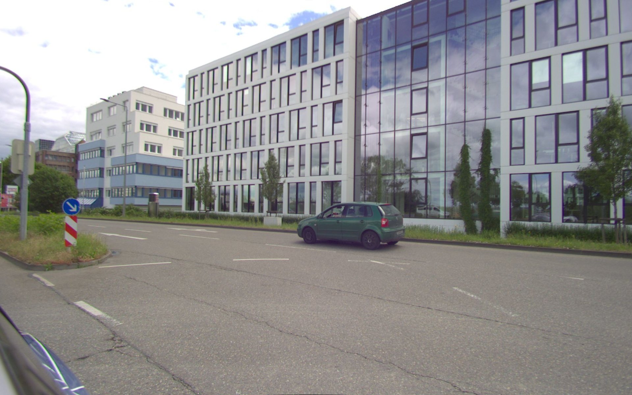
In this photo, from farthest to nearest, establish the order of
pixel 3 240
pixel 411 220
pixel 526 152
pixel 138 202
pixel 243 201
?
1. pixel 138 202
2. pixel 243 201
3. pixel 526 152
4. pixel 3 240
5. pixel 411 220

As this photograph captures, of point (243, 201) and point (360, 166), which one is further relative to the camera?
point (243, 201)

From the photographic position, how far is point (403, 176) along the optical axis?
2689cm

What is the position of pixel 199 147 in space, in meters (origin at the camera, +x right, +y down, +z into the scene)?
(-14.05, -6.01, 41.52)

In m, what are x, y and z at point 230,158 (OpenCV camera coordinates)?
(-9.17, -4.18, 37.44)

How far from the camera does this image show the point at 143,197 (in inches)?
2093

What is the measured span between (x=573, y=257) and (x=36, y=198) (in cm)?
5251

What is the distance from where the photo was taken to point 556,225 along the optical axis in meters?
19.6

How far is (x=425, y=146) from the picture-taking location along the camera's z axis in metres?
30.4

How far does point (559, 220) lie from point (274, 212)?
1956 centimetres

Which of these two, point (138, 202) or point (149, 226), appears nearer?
point (149, 226)

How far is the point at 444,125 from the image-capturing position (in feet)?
81.8

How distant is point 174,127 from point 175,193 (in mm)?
12819

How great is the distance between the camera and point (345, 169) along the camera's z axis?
2845 cm

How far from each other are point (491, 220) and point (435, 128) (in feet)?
25.6

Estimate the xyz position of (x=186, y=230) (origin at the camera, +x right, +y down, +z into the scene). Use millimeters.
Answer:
(-6828, 1806, 17922)

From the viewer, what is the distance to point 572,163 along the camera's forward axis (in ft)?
63.2

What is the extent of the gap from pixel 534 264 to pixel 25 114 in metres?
15.7

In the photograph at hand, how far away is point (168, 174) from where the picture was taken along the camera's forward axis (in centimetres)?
5768

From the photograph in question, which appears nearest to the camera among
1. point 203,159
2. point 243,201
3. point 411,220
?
point 411,220

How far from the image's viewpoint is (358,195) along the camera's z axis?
30085 mm

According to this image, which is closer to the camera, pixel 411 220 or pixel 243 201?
pixel 411 220

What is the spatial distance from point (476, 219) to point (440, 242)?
1434 centimetres
